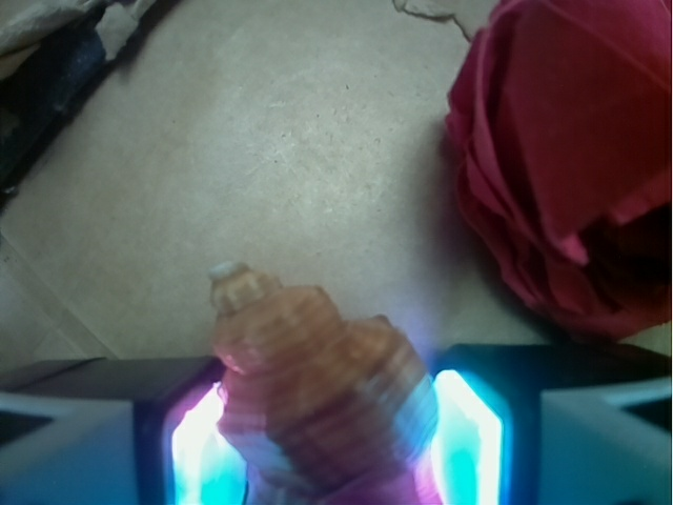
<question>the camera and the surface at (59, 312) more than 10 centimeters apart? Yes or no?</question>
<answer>no</answer>
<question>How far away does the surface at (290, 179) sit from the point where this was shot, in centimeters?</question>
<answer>about 6.4 centimeters</answer>
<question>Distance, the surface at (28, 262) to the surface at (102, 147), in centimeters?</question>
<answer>about 2.7 centimeters</answer>
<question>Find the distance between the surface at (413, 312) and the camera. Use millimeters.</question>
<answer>about 64 millimeters</answer>
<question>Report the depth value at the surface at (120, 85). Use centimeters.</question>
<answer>about 6.4 centimeters</answer>
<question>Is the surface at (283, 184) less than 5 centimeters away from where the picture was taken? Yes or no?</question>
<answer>no</answer>
